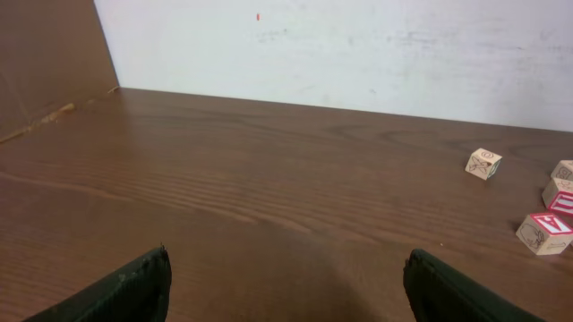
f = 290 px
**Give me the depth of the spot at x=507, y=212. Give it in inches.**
Estimated at 13.6 in.

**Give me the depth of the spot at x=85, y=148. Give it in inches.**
Estimated at 17.9 in.

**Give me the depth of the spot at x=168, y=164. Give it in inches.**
Estimated at 16.5 in.

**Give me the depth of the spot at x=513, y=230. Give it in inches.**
Estimated at 12.7 in.

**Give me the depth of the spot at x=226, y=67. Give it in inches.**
Estimated at 23.8 in.

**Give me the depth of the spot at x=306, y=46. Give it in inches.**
Estimated at 21.6 in.

